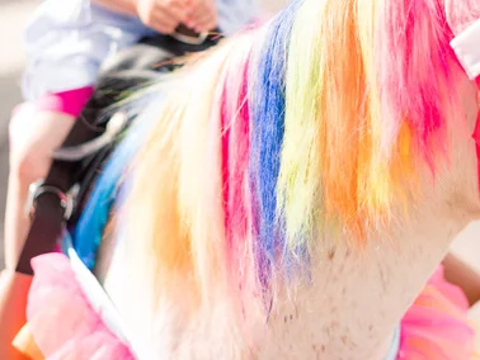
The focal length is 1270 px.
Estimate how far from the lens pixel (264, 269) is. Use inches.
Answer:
around 53.7 in
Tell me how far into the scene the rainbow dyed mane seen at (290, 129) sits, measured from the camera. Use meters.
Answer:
around 1.316 m
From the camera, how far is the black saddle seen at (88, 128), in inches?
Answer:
around 64.7 in
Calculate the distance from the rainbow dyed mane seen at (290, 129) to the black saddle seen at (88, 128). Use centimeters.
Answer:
around 41.3 cm
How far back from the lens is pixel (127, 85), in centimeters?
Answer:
around 163.0 cm
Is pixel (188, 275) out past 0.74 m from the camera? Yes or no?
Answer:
yes
